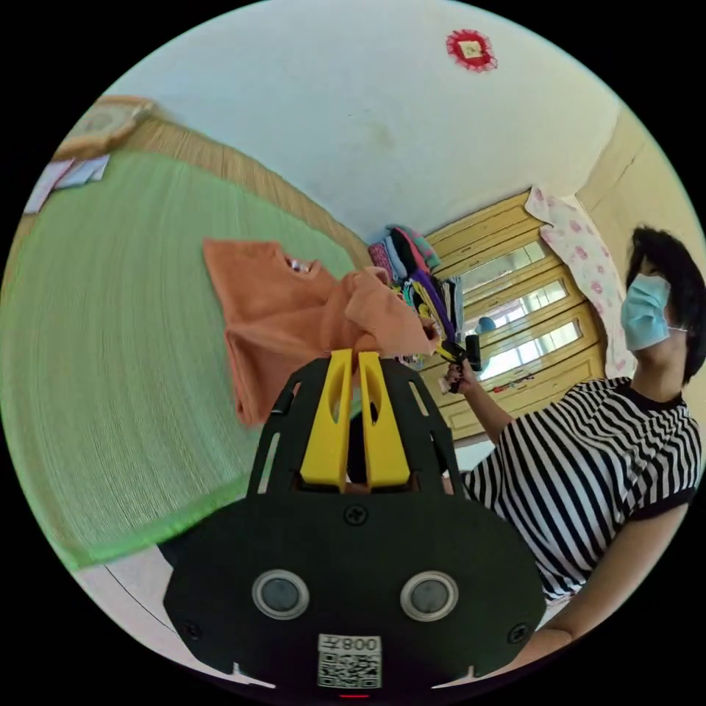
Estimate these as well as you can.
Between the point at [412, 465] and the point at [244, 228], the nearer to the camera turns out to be the point at [412, 465].
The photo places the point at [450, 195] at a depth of four feet.
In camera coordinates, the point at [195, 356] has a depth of one foot.
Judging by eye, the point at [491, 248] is five feet from the camera.
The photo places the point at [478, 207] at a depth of five feet.
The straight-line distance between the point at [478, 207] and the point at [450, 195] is two feet.
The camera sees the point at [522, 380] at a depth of six feet.
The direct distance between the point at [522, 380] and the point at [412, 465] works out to eight feet.
